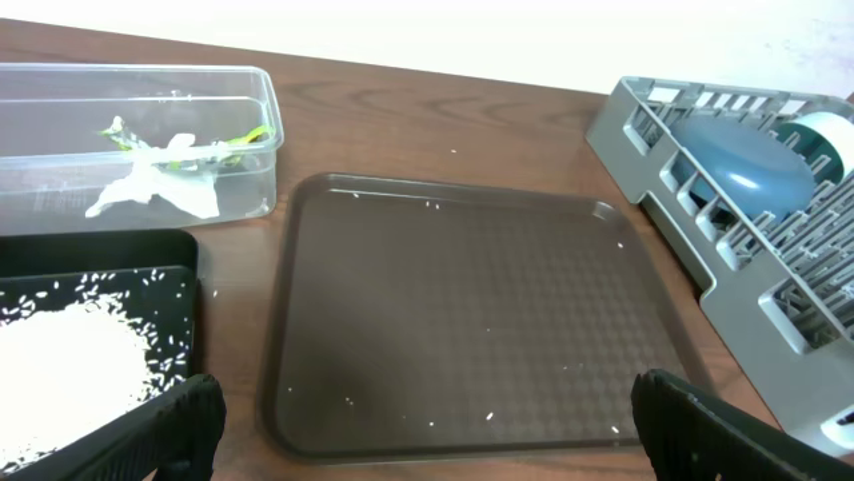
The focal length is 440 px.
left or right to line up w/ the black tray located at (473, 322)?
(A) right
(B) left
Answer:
(A) right
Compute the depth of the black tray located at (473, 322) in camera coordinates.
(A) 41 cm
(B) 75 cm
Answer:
(A) 41 cm
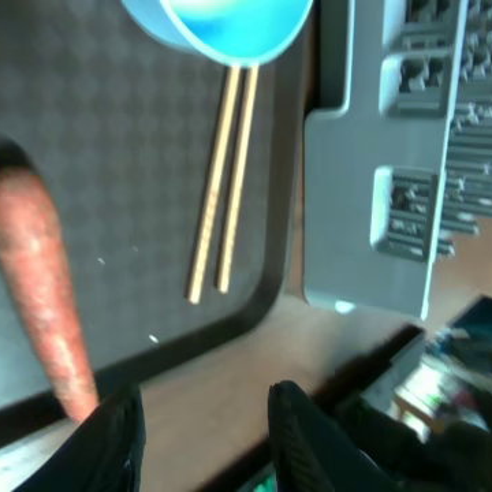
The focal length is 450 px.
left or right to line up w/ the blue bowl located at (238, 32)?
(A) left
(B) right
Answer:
(B) right
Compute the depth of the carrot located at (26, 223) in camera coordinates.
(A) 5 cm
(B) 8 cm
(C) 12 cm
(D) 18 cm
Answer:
(D) 18 cm
